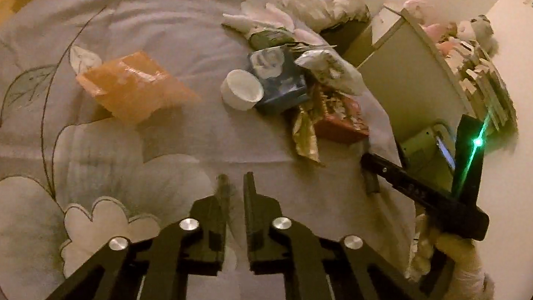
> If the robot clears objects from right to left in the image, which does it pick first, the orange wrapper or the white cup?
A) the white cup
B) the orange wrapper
A
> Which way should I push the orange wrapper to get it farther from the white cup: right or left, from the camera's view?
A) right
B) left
B
